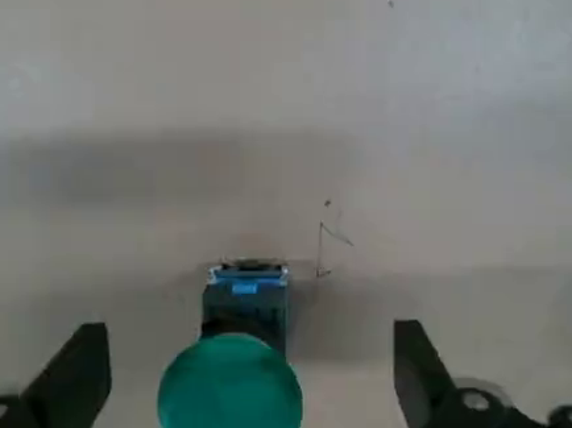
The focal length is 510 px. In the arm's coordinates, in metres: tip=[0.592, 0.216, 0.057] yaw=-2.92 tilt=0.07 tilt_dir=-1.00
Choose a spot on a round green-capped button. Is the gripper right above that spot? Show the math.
Round green-capped button: at (232, 397)
Where the gripper would land: (255, 327)
Offset right in the image ~ -0.003 m
Offset up in the image ~ -0.005 m
Image right, in the arm's axes = (cos(yaw), sin(yaw)) = (cos(-2.92), sin(-2.92)) = (-0.976, -0.220)
Image up, in the arm's axes = (-sin(yaw), cos(yaw)) = (0.220, -0.976)
Move = offset right * image right + offset up * image up = -0.003 * (-0.976, -0.220) + (-0.005) * (0.220, -0.976) = (0.002, 0.006) m
New position = tip + move = (0.592, 0.216) + (0.002, 0.006) = (0.594, 0.222) m
Length of the move = sqrt(0.002**2 + 0.006**2) = 0.006 m
Lined up (within 0.02 m)? 0.006 < 0.02, so yes
